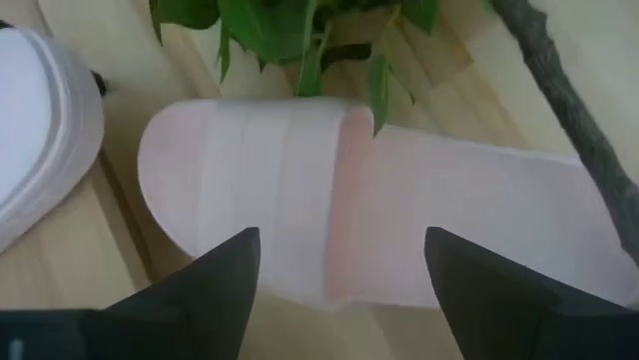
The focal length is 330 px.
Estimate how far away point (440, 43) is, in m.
0.19
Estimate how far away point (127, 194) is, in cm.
22.1
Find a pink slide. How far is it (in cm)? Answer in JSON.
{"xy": [274, 165], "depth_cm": 14.3}
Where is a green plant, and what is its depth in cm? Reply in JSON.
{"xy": [281, 28], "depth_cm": 12.1}
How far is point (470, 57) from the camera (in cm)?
18.4
